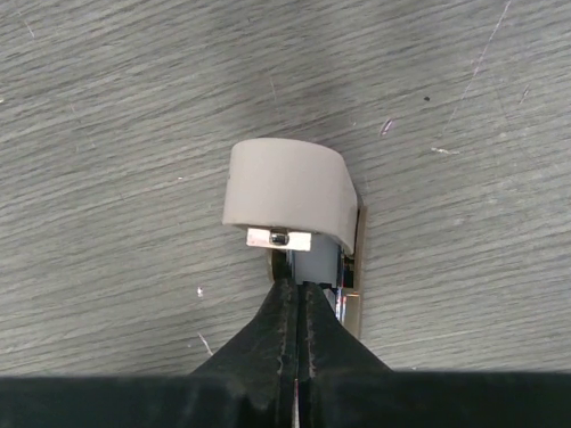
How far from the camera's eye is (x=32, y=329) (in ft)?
0.641

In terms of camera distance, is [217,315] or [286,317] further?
[217,315]

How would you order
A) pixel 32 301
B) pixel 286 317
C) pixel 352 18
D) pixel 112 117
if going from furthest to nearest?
pixel 32 301 > pixel 112 117 > pixel 352 18 > pixel 286 317

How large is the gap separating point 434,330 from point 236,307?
70 mm

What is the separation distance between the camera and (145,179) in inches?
6.52

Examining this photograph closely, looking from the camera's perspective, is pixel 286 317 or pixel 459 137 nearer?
pixel 286 317

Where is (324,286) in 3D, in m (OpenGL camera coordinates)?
(0.011, -0.020, -0.137)

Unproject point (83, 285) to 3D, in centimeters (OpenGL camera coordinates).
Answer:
(-7.4, -2.6, -18.4)

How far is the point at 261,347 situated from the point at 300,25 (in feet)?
0.307

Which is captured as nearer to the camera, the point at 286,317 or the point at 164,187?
the point at 286,317

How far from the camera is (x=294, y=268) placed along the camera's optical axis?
13.7 centimetres

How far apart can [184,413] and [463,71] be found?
131 mm

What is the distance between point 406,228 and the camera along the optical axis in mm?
156

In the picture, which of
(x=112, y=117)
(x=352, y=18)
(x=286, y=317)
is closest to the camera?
(x=286, y=317)

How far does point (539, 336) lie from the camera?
160 millimetres

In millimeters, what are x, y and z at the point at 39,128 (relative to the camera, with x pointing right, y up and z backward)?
(-80, 28, -166)

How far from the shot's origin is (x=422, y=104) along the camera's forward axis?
14.3 cm

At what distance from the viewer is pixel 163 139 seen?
16.0 cm

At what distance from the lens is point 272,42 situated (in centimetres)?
14.5

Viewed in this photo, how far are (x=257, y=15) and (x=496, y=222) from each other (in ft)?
0.311

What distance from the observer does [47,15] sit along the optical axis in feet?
0.503

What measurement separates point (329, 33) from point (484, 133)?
5.3 centimetres

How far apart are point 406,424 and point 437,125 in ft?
0.411
